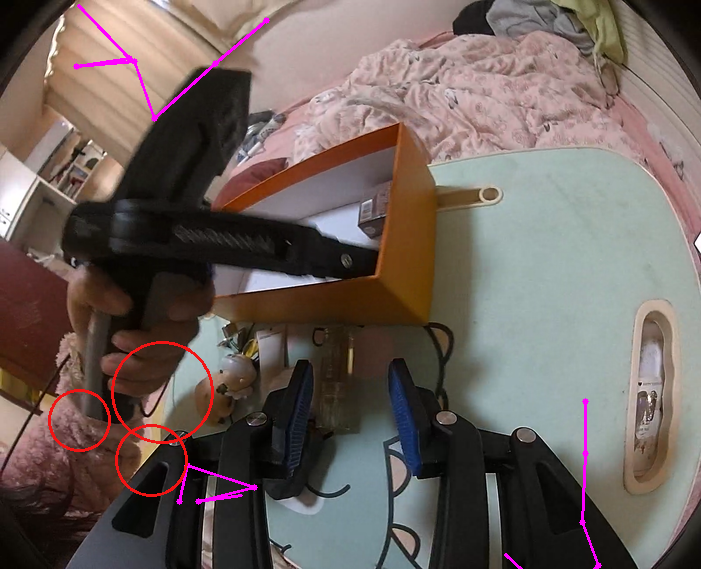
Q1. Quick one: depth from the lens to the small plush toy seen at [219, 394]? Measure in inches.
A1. approx. 8.5 in

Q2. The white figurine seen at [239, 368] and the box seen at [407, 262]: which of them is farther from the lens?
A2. the white figurine

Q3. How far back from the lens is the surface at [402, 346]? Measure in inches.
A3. approx. 6.7 in

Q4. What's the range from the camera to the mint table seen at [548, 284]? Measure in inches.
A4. approx. 5.1 in

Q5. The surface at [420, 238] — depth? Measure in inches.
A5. approx. 6.3 in

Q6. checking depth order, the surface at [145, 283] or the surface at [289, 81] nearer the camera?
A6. the surface at [145, 283]

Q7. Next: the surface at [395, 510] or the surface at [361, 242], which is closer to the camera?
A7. the surface at [395, 510]

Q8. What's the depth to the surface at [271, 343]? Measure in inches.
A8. approx. 9.0 in

